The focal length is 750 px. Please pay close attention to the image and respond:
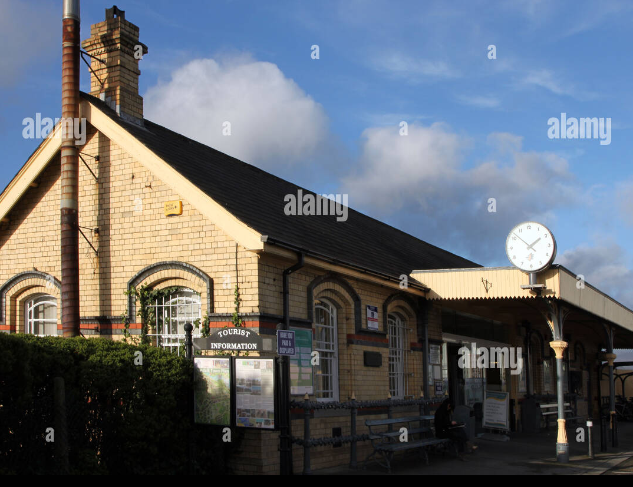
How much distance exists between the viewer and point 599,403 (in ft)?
108

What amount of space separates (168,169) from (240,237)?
216 centimetres

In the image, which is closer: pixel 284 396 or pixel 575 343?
pixel 284 396

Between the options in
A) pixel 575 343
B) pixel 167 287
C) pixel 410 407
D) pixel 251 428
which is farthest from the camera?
pixel 575 343

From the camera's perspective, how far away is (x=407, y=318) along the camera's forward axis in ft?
57.8

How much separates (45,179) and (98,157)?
140 centimetres

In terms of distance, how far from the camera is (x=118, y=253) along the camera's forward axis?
1424 cm

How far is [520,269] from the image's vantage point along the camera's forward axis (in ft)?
50.1

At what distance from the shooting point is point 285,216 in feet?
53.2

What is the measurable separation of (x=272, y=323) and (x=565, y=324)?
15.6 m

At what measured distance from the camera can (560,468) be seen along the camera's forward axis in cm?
1425

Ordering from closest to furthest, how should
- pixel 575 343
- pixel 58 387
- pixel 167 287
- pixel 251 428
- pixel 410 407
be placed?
pixel 58 387, pixel 251 428, pixel 167 287, pixel 410 407, pixel 575 343

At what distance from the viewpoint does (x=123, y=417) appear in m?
10.3

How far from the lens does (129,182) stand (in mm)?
14272

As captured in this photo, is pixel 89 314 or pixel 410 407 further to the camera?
pixel 410 407

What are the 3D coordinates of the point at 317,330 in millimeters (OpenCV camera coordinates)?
(28, 1682, 14556)

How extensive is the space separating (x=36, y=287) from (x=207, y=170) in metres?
4.19

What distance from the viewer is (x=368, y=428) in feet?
48.9

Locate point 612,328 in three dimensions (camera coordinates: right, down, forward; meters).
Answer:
(8.59, 2.48, 21.76)

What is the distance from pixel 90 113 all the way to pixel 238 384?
6.56 meters

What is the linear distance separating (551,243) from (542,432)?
33.8 ft

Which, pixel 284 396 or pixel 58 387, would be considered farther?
pixel 284 396

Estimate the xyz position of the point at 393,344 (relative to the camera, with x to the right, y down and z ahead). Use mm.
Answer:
(1764, 2312, 17207)
